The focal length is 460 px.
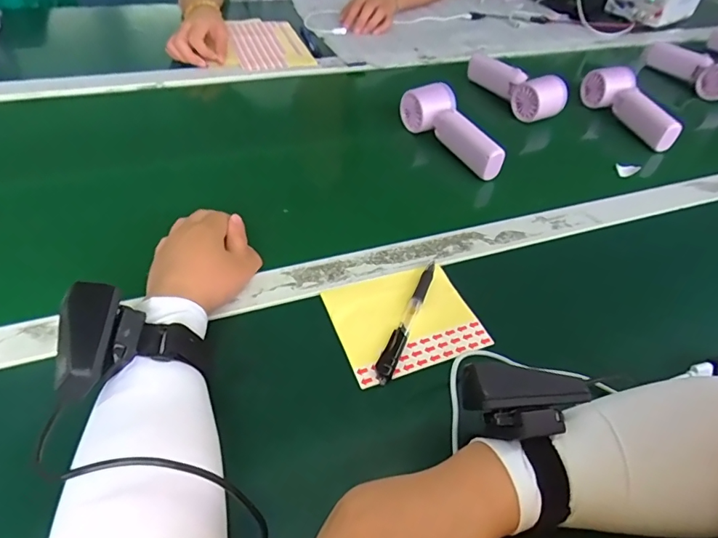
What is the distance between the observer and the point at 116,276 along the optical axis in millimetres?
583

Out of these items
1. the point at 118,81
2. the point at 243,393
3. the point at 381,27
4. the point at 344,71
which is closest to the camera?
the point at 243,393

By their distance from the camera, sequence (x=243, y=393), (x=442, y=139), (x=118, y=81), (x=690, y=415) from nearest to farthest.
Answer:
(x=690, y=415) < (x=243, y=393) < (x=442, y=139) < (x=118, y=81)

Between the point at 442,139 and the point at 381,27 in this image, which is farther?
the point at 381,27

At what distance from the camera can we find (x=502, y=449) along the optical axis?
267 mm

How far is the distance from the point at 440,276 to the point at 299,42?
1.915 feet

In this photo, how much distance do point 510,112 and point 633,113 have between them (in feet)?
0.546

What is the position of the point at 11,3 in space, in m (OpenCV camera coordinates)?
(-0.631, -0.482, 0.845)

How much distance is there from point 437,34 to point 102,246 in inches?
26.53

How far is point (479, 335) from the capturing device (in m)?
0.392

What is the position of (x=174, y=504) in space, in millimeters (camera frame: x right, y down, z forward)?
(-94, 119, 236)

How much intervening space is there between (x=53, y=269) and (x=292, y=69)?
442mm

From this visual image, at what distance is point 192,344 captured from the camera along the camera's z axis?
1.022ft

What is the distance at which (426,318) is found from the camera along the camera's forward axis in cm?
40.2

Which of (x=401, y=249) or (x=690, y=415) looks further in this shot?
(x=401, y=249)

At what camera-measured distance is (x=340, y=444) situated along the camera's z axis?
352 mm

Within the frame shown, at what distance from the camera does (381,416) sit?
1.178ft

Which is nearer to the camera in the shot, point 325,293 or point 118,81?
point 325,293

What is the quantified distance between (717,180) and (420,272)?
0.420 metres

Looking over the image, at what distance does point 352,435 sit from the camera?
35.5 centimetres

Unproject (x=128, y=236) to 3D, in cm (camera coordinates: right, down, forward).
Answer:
(-28.5, -4.0, 57.5)

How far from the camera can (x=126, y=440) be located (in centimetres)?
25.1

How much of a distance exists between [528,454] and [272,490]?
18.0 centimetres
